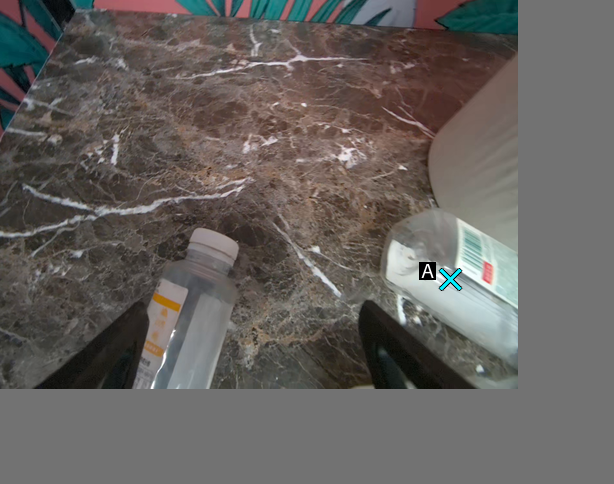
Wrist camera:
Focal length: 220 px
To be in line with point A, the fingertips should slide 0.129 m to the right.
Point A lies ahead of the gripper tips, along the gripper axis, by 0.037 m.
